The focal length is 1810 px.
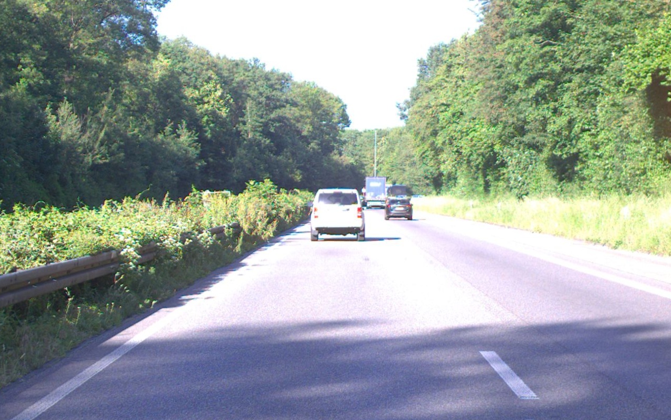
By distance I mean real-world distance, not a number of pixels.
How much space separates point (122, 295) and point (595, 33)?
5878 centimetres

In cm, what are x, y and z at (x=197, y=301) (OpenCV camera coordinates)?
(-196, 129, 2570)

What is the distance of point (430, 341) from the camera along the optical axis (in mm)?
19161

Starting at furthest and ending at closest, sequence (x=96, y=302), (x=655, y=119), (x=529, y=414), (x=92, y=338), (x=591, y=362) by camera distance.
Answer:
(x=655, y=119)
(x=96, y=302)
(x=92, y=338)
(x=591, y=362)
(x=529, y=414)

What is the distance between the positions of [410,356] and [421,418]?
492 centimetres

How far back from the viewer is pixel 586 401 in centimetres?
1353

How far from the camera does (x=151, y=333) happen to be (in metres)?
20.0

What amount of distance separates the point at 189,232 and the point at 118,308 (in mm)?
11298

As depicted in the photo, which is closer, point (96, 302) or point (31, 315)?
point (31, 315)

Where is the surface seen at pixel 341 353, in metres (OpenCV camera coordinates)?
(0.06, 1.39, 17.73)

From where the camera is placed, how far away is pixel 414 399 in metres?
13.8

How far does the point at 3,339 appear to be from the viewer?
51.3 ft

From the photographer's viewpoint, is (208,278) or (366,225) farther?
(366,225)

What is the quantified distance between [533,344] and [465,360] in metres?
2.05

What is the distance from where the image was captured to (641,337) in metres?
19.7

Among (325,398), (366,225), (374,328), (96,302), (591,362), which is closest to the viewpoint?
(325,398)

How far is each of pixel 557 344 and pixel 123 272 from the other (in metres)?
7.62

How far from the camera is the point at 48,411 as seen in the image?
12.9 meters

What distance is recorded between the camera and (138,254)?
24571 millimetres

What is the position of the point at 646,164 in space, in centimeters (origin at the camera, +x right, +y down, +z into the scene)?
(1170, -170, 6775)

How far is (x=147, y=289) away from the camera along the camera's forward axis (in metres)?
24.9

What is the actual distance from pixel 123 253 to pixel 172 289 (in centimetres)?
176

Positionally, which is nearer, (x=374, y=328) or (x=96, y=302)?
(x=374, y=328)
